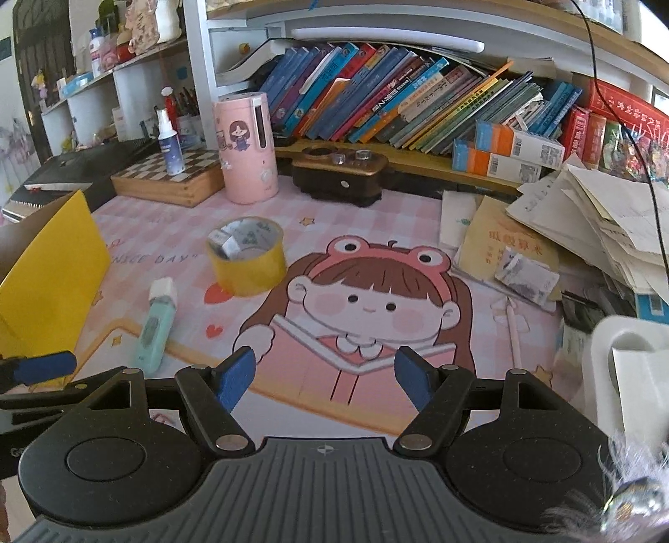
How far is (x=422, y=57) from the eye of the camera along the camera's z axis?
0.391 m

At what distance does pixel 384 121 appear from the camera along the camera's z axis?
1.624 feet

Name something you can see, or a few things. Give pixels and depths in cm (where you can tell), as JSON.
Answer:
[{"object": "white holder", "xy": [599, 369]}, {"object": "mint case", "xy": [155, 330], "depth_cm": 24.9}]

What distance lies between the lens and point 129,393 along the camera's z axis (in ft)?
0.225

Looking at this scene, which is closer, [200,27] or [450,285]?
[450,285]

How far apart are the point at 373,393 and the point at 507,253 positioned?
23.7cm

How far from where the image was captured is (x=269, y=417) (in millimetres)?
213

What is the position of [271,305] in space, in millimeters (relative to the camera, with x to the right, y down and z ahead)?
(-51, 27, 301)

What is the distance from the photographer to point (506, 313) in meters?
0.270

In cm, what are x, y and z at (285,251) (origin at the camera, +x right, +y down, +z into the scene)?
(-4.5, -3.1, 36.4)

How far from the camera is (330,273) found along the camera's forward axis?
331 millimetres

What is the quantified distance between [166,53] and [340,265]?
85.5 cm

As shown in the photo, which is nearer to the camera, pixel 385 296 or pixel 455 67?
pixel 385 296

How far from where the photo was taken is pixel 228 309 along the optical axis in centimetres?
29.9

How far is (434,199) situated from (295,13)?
44.4cm

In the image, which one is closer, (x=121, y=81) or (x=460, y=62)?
(x=460, y=62)

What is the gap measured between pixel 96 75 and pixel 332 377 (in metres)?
1.122

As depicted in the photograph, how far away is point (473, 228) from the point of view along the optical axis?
0.360 meters
